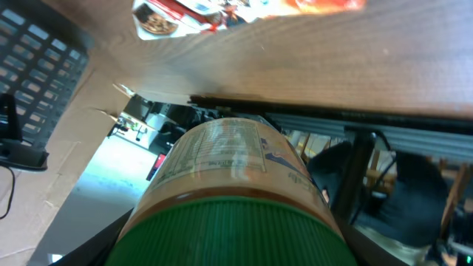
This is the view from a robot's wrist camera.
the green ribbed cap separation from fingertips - 4.1 cm.
